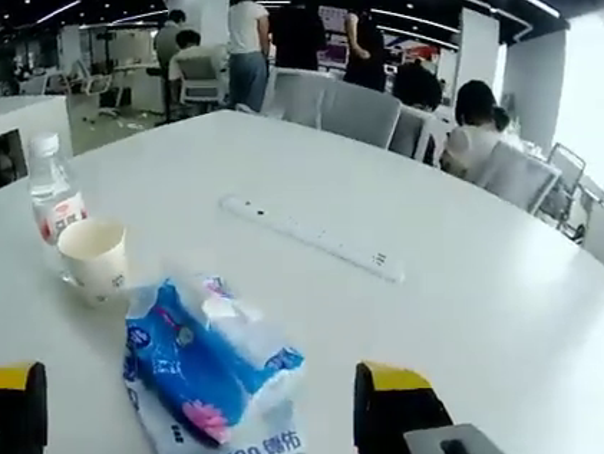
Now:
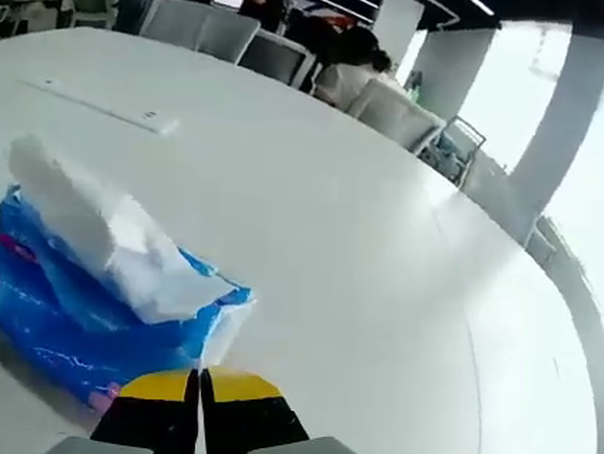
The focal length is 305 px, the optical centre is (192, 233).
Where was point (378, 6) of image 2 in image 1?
[457, 30]
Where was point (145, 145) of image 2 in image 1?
[387, 297]
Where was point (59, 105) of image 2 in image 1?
[283, 244]
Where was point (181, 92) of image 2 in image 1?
[373, 208]
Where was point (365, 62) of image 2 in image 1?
[487, 121]
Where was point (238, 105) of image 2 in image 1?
[420, 215]
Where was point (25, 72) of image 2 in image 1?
[208, 185]
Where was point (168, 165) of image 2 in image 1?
[413, 320]
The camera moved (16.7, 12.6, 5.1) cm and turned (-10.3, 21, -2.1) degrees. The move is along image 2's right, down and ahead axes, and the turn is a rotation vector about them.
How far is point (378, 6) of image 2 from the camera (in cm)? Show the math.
In image 1: (457, 30)
Lens distortion: too large to triangulate
Estimated depth ≈ 289.2 cm
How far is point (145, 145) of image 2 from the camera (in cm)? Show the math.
In image 1: (387, 297)
Lens distortion: too large to triangulate
Estimated depth ≈ 34.6 cm
